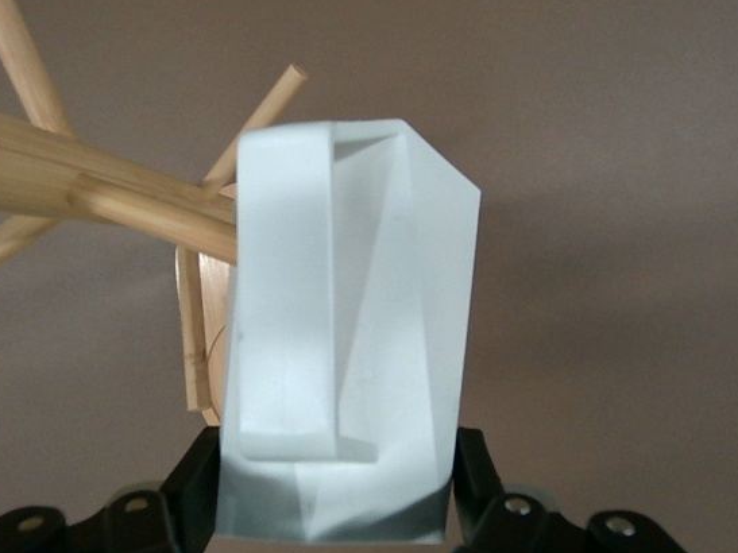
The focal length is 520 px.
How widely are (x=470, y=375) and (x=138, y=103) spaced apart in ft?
1.084

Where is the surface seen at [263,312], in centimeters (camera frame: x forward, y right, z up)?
(11.7, -2.3, -0.8)

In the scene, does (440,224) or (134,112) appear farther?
(134,112)

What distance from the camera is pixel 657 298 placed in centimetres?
39.7

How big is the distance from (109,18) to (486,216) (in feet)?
1.068

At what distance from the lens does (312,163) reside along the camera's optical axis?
0.374ft

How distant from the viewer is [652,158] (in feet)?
1.286

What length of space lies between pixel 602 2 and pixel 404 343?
0.382 m

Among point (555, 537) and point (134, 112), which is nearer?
point (555, 537)

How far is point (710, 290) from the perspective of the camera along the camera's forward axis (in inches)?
15.57

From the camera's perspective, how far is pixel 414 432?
0.420 feet

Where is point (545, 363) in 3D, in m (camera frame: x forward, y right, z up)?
(0.401, 0.136, -0.067)

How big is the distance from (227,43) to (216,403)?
0.276 metres

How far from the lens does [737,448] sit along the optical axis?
40.1 centimetres

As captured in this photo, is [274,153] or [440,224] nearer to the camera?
[274,153]

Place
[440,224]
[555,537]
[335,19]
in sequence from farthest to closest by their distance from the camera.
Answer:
1. [335,19]
2. [440,224]
3. [555,537]

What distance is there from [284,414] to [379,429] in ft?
0.087

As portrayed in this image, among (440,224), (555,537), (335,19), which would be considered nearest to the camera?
(555,537)

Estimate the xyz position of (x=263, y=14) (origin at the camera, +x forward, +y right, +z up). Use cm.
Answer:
(39.4, -8.0, 19.9)

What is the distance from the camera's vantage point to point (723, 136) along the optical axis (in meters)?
0.390

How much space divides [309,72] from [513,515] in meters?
0.360

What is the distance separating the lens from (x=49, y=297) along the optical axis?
1.343 feet

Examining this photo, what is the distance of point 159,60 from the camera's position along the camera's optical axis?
39.8 cm
